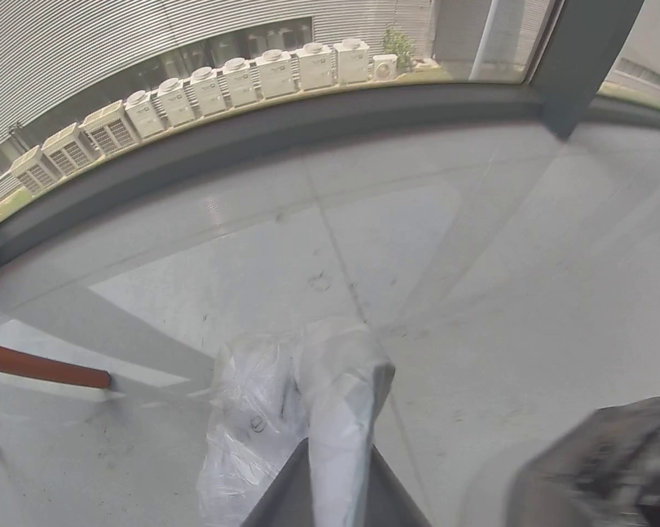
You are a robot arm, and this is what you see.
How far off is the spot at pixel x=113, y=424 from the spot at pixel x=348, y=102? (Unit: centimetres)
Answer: They're about 67.1 cm apart.
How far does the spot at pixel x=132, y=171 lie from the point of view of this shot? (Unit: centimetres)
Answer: 44.4 cm.
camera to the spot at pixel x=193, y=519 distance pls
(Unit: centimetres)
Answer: 24.5 cm or so.
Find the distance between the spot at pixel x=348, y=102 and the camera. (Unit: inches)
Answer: 20.6 in from the camera.
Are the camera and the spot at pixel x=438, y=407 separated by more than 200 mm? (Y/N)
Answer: Y
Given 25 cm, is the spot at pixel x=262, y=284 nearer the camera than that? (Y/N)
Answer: N
